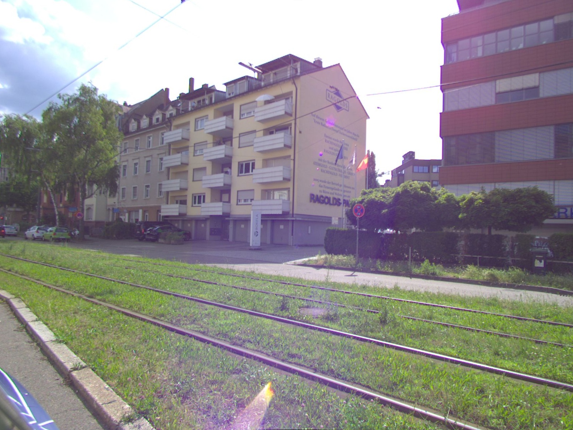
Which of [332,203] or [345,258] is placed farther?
[332,203]

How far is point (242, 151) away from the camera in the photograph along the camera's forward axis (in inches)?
1400

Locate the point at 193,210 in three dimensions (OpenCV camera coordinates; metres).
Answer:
(-10.32, -0.45, 40.46)

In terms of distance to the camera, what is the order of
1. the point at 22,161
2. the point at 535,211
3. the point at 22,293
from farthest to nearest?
the point at 22,161, the point at 535,211, the point at 22,293

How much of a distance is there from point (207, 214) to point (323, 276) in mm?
25826

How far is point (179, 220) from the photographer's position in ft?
135

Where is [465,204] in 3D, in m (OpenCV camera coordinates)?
(8.22, -0.48, 16.08)

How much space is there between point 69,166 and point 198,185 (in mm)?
12189

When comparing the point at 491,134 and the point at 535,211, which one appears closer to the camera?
the point at 535,211

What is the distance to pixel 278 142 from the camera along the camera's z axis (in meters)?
31.0

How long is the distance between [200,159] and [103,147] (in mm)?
9451

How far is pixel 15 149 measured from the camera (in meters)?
37.7

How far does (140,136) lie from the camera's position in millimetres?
49226

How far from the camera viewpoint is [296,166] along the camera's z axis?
30.9 metres

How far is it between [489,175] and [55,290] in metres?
30.8

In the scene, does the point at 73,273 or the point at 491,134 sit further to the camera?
the point at 491,134

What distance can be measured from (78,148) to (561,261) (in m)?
38.1

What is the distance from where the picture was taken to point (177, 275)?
11.4m

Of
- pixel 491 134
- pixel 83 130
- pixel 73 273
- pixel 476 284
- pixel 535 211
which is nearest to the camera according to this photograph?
pixel 73 273

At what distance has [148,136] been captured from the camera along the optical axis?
157 feet

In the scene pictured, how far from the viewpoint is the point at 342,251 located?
67.5 feet

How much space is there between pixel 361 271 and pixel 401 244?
164 inches

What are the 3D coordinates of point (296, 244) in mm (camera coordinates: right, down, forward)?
(885, 2461, 30867)
